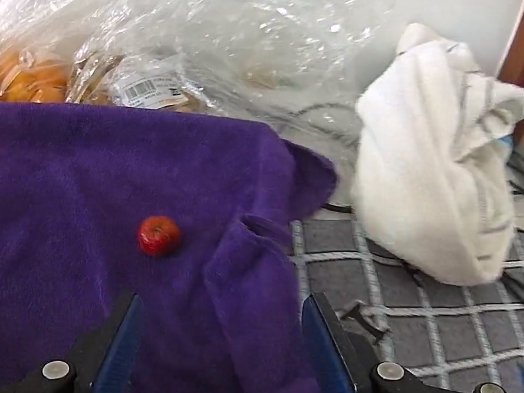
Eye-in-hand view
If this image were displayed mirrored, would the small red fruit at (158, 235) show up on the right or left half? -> right
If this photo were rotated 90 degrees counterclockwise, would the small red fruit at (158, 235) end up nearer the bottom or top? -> bottom
